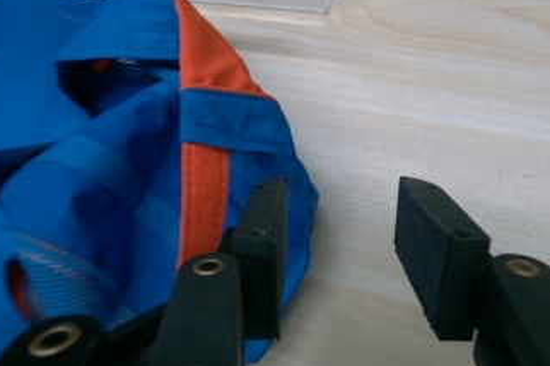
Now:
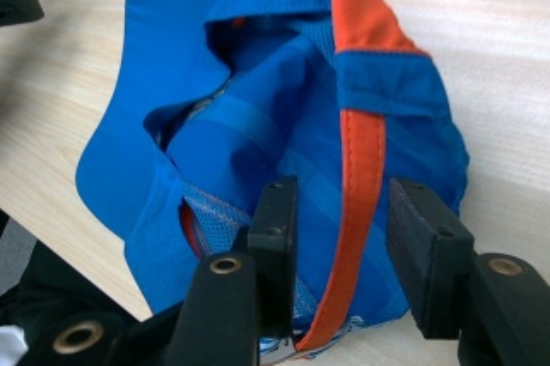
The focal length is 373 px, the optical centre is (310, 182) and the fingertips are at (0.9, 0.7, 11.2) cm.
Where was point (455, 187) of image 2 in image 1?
[304, 220]
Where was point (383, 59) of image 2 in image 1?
[228, 99]
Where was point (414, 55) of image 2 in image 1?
[260, 98]
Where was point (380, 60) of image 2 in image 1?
[224, 100]
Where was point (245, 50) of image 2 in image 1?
[106, 96]
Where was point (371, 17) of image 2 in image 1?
[219, 63]
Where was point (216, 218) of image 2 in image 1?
[49, 268]
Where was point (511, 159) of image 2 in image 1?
[358, 198]
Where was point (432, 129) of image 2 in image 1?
[277, 164]
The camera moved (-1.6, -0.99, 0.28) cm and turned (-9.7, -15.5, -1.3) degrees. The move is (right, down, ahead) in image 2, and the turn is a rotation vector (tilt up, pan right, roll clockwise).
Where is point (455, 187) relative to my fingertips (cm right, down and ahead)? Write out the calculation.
Match in image 1: (304, 220)
Lens distortion: small
Without the rotation = (304, 220) rotated by (9.7, 15.5, 1.3) degrees = (407, 158)
Shift in x = 407 − 455 = -48 px
Pixels from centre = 407 − 310 = 97 px
Depth = (focal length × move right − pixels from centre × move ahead) ÷ shift = (373 × (-1.6) − 97 × 0.28) ÷ (-48) = (-596.8 − 27.16) ÷ (-48) = -623.96 ÷ (-48) = 13.0 cm
Right of the camera = (x − centre x) × depth ÷ focal length = (455 − 310) × 13.0 ÷ 373 = 5.1 cm
Down from the camera = (y − centre y) × depth ÷ focal length = (187 − 182) × 13.0 ÷ 373 = 0.2 cm
From the fingertips = (right, down, depth) − fingertips = (5.1, 0.2, 13.0) − (0.9, 0.7, 11.2) = (4.2, -0.5, 1.8) cm
Would closing now pinch that exact spot? no
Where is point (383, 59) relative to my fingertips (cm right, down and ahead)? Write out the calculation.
Match in image 1: (228, 99)
Lens distortion: small
Without the rotation = (228, 99) rotated by (9.7, 15.5, 1.3) degrees = (332, 31)
Shift in x = 332 − 383 = -51 px
Pixels from centre = 332 − 310 = 22 px
Depth = (focal length × move right − pixels from centre × move ahead) ÷ shift = (373 × (-1.6) − 22 × 0.28) ÷ (-51) = (-596.8 − 6.16) ÷ (-51) = -602.96 ÷ (-51) = 11.8 cm
Right of the camera = (x − centre x) × depth ÷ focal length = (383 − 310) × 11.8 ÷ 373 = 2.3 cm
Down from the camera = (y − centre y) × depth ÷ focal length = (59 − 182) × 11.8 ÷ 373 = -3.9 cm
From the fingertips = (right, down, depth) − fingertips = (2.3, -3.9, 11.8) − (0.9, 0.7, 11.2) = (1.4, -4.6, 0.6) cm
Would closing now pinch that exact spot? no
